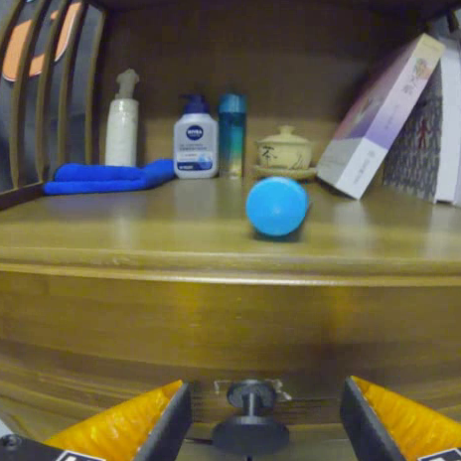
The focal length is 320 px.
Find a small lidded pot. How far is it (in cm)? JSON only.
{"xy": [284, 149], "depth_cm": 37.2}
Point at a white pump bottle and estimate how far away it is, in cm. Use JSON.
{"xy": [122, 129], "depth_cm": 37.2}
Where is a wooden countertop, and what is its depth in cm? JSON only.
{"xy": [119, 237], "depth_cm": 15.5}
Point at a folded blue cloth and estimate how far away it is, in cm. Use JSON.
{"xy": [105, 178], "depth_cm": 31.2}
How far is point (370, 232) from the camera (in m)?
0.180
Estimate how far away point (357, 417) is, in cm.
11.4
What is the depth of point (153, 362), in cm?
14.1
